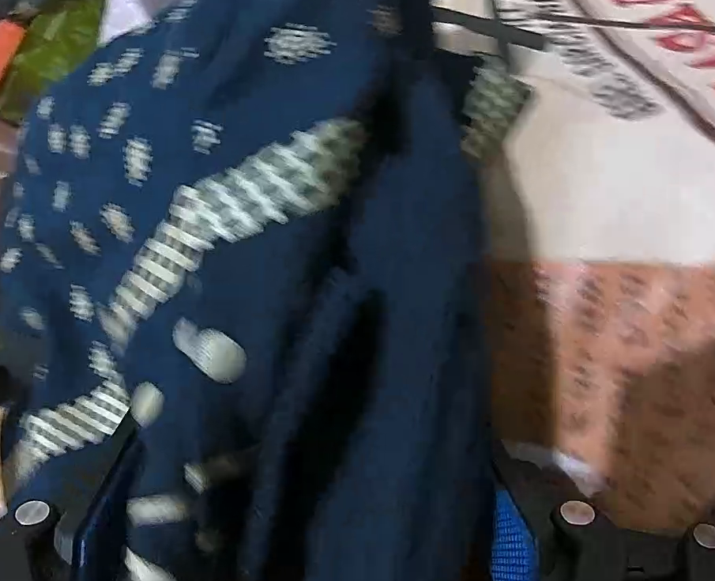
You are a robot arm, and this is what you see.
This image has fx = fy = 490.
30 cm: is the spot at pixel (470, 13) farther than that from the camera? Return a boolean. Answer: false
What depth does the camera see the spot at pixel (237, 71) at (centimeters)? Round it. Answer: 10 cm
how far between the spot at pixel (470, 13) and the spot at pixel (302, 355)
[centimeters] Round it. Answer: 16 cm
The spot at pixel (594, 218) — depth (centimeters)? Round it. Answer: 10 cm
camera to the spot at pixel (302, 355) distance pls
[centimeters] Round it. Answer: 9 cm
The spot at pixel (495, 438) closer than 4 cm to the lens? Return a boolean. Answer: false
